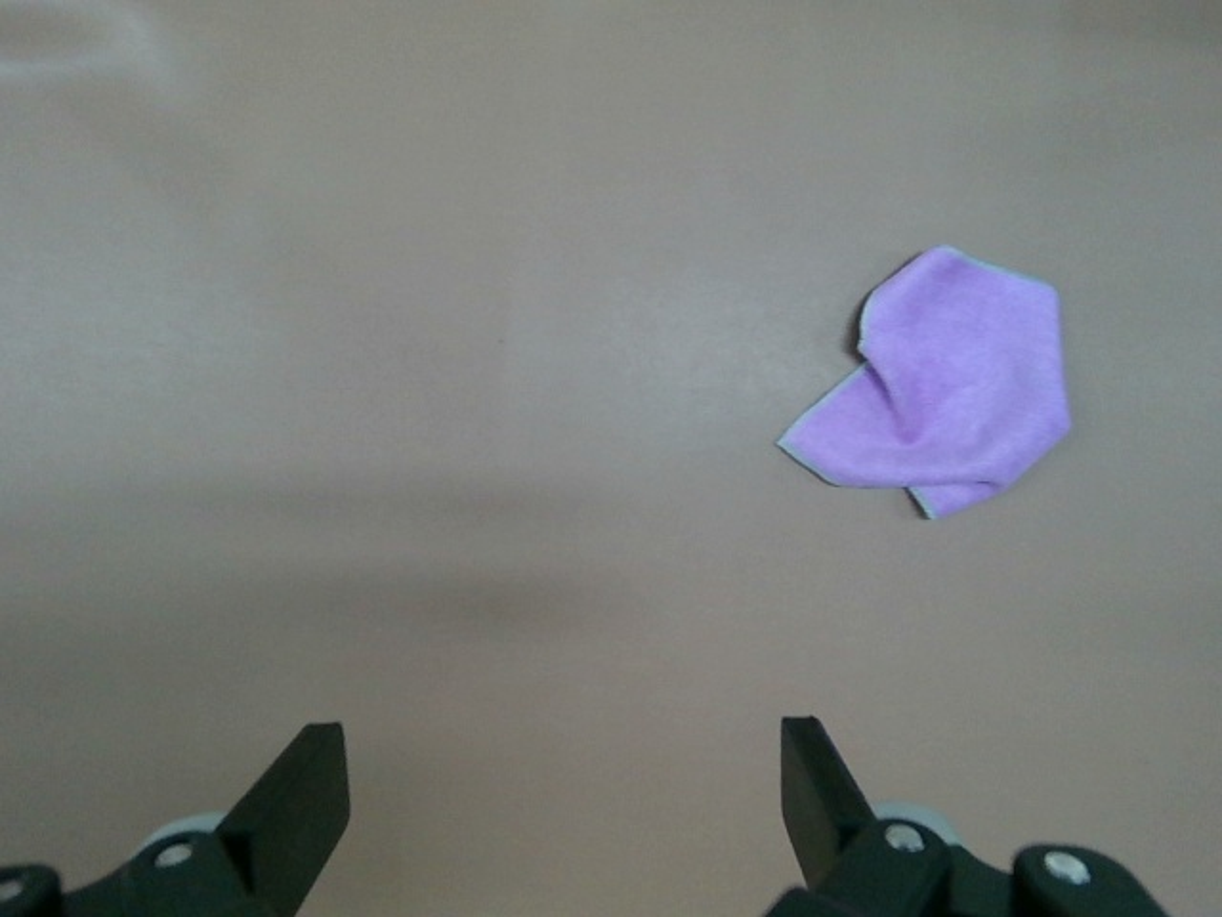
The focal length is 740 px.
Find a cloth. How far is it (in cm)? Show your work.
Position in the image: (951, 405)
Edges: (892, 486), (1023, 277)
Span in pixels = √((1023 − 892)² + (486 − 277)²) = 247 px
Physical span ≈ 20.2 cm
Depth = focal length × physical span / span in pixels = 740 × 20.2 / 247 = 60.5 cm
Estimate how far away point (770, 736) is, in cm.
62.5
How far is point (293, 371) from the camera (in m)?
0.607
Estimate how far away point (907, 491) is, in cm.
61.3
